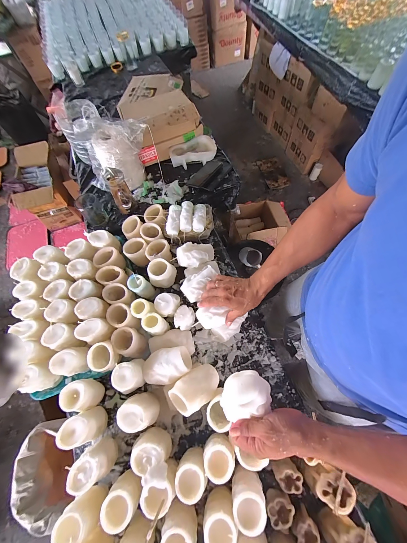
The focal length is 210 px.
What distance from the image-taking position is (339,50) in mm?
1158

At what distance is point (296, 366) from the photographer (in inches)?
34.85

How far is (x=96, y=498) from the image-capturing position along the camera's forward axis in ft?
1.424

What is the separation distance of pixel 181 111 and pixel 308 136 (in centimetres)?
125.6

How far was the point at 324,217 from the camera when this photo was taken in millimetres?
390

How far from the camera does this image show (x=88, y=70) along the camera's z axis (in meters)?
1.152

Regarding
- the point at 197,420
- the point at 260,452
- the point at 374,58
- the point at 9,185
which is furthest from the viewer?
the point at 9,185

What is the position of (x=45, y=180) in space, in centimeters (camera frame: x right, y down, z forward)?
(-104.4, -60.1, 137.9)

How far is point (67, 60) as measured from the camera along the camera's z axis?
109.8cm

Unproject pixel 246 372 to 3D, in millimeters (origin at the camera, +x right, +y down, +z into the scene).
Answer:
(77, 182, 377)

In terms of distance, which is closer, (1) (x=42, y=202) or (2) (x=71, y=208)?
(1) (x=42, y=202)

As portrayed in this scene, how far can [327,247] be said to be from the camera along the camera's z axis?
0.421 metres

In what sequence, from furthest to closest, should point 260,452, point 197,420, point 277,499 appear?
point 197,420
point 277,499
point 260,452

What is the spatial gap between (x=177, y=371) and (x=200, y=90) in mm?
2702

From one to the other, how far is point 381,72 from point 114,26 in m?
1.441

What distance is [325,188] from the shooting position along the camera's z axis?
1.648 metres

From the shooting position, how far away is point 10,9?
1.592 meters

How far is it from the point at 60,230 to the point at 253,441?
1794mm

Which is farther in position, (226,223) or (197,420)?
(226,223)

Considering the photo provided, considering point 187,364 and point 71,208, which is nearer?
point 187,364

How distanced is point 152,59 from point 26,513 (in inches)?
78.39

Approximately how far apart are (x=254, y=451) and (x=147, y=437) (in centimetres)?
25.3

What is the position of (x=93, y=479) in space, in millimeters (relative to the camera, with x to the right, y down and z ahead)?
(-218, 414, 416)
